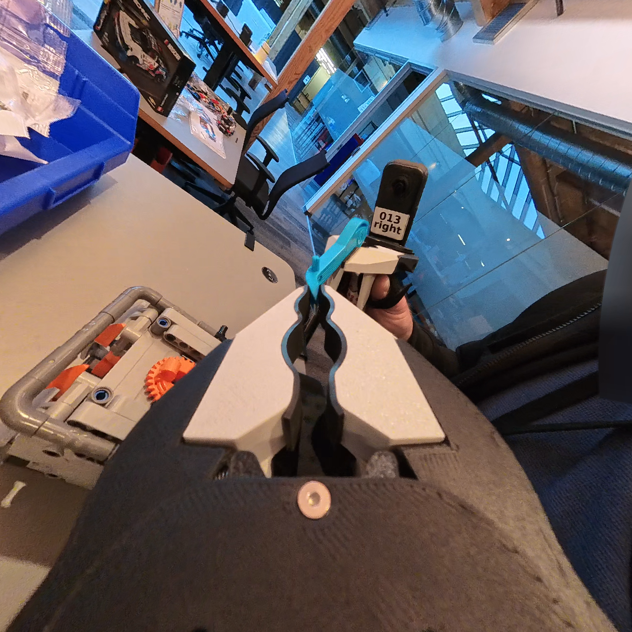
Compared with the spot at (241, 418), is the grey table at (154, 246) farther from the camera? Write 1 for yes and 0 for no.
1
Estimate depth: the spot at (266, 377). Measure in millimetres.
Approximately 80 millimetres.
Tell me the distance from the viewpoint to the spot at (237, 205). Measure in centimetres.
Looks like 261.6 centimetres.
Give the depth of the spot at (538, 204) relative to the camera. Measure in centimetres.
Depth: 349.6 centimetres.
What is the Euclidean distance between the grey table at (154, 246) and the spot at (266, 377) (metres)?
It comes to 0.308 metres.
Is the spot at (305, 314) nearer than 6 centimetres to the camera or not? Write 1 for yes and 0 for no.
0
